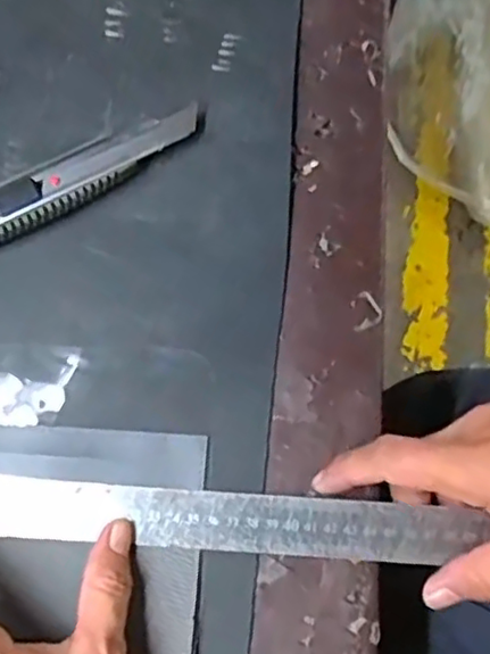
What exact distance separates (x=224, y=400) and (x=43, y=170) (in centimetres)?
17.0

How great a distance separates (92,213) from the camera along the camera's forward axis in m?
0.415

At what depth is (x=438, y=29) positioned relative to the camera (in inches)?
47.98

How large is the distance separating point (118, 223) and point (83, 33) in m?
0.137

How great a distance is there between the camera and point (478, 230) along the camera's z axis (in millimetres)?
1259

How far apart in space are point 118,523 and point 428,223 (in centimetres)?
102.1

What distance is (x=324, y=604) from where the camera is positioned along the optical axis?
360mm

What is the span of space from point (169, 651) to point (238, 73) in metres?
0.329

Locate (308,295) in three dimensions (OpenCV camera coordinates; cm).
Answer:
(3.6, -1.8, 40.3)

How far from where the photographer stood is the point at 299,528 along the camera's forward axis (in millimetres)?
364

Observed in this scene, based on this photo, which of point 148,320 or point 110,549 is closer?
point 110,549

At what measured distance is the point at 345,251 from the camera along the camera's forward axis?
408 millimetres

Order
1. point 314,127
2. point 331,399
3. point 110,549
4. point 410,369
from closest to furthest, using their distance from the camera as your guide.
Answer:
point 110,549 < point 331,399 < point 314,127 < point 410,369

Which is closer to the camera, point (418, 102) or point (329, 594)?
point (329, 594)

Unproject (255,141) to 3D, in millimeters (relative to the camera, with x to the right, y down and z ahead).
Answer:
(6, -111, 421)

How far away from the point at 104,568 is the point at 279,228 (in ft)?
0.671

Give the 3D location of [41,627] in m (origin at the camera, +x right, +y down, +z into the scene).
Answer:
(-0.100, 0.146, 0.353)

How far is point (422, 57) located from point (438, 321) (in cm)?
46.8

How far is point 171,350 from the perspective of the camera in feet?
1.287

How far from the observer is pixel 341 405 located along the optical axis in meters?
0.385

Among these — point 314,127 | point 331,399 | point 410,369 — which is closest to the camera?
point 331,399

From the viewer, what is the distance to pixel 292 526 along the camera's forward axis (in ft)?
1.195

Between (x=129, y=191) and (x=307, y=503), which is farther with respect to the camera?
(x=129, y=191)
